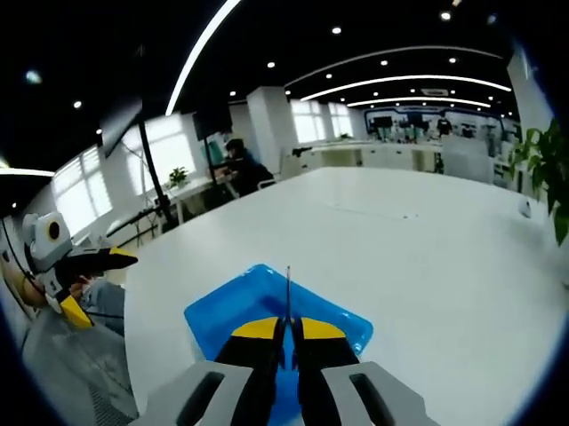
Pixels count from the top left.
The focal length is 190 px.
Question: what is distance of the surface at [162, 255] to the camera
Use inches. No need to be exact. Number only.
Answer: 18

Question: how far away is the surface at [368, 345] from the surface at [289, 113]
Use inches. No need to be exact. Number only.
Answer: 175

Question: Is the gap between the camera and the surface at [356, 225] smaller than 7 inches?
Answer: no

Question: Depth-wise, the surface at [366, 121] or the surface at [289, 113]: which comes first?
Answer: surface at [289, 113]

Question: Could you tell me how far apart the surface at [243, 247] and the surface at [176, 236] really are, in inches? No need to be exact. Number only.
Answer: 13

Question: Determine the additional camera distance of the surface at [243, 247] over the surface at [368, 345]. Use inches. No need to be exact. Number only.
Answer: 10

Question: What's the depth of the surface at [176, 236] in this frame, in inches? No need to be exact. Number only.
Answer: 22

